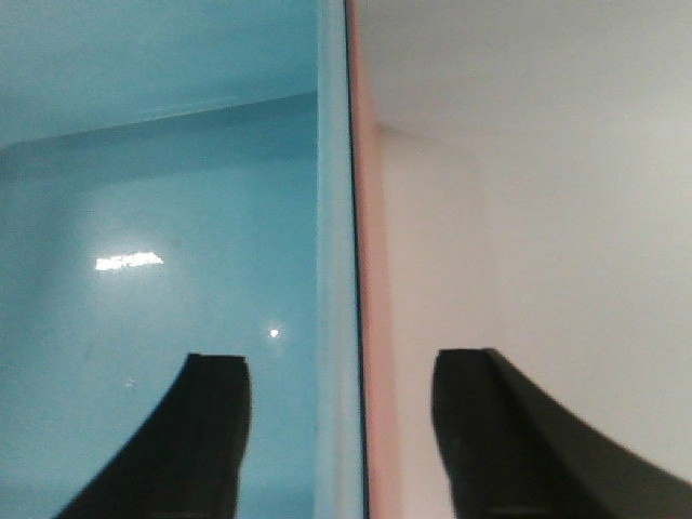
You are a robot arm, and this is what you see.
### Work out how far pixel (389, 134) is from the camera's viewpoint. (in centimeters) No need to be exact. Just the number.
28

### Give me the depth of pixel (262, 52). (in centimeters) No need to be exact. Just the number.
27

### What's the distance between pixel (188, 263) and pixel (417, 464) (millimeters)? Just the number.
146

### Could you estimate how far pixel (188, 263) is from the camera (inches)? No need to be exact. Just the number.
11

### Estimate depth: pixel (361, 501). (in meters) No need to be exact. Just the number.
0.16

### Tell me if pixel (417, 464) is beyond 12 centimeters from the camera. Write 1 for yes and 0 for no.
1

